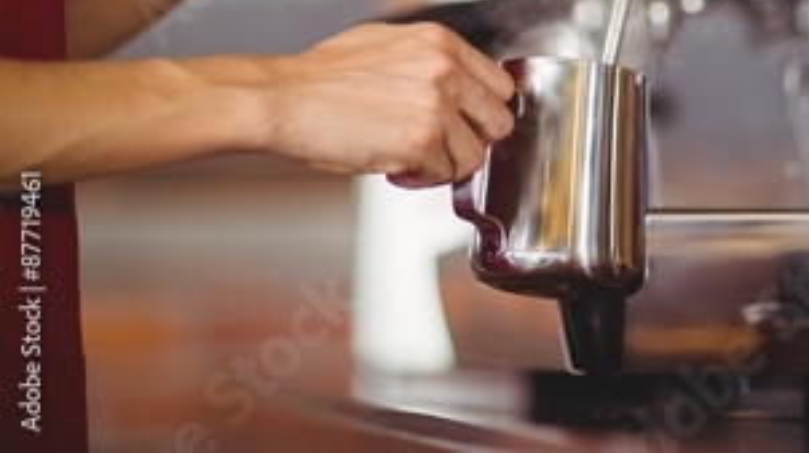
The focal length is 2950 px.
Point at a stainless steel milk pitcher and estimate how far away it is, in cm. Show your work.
Position in the image: (563, 183)
Edge pixels: (542, 296), (590, 60)
Size in pixels = √((590 - 542)² + (296 - 60)²) = 241 px
True size ≈ 11.5 cm
Distance from the camera = focal length · true size / size in pixels = 2950 · 11.5 / 241 = 140.8 cm
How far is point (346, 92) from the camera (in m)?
1.396
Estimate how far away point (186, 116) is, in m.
1.385
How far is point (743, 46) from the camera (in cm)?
198.4
